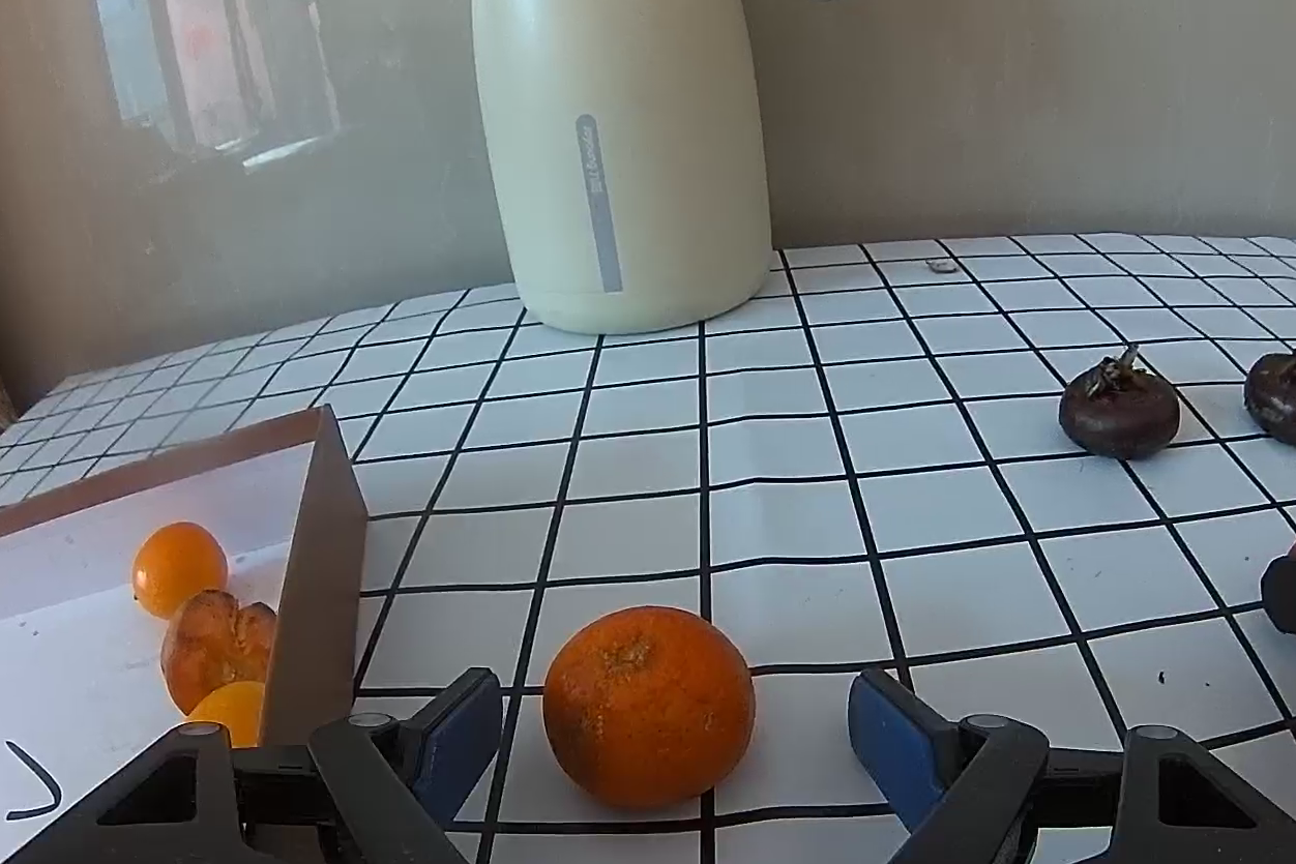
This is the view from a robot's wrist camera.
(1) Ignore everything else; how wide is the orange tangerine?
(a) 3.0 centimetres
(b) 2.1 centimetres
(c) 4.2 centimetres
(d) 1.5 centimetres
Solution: (c) 4.2 centimetres
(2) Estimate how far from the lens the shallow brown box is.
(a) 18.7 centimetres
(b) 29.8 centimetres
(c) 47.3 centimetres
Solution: (a) 18.7 centimetres
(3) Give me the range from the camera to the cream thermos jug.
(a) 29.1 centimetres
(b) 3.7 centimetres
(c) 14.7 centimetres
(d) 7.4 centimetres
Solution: (a) 29.1 centimetres
